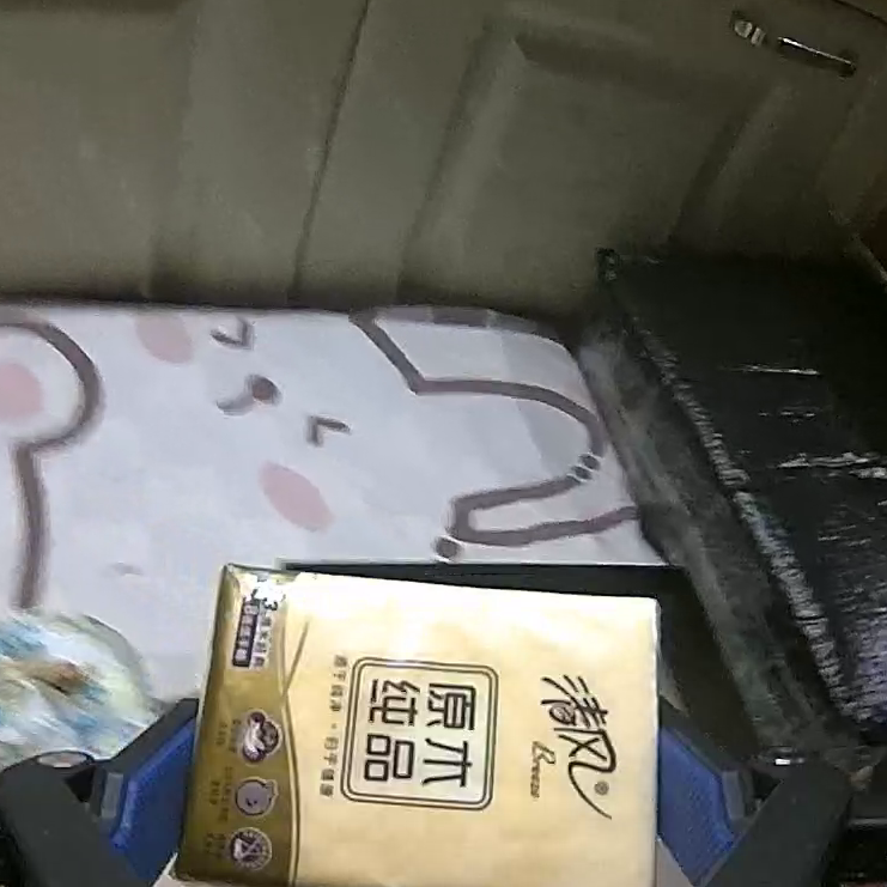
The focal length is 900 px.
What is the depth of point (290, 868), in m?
0.12
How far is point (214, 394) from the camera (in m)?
0.49
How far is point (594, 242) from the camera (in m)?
0.59
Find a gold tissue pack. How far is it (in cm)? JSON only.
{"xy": [408, 745], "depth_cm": 12.6}
